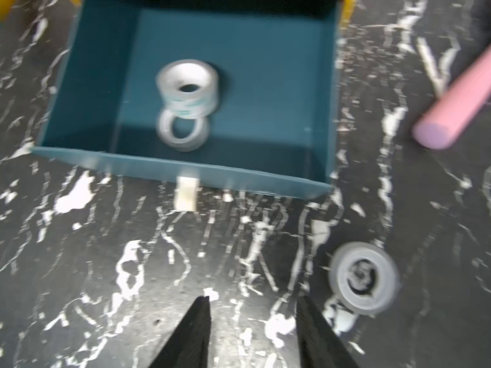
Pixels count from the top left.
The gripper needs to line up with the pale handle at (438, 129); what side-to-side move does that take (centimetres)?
right by 13.6
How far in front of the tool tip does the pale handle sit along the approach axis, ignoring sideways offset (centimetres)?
9.9
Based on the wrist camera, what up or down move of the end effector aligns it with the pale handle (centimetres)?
up by 5.0
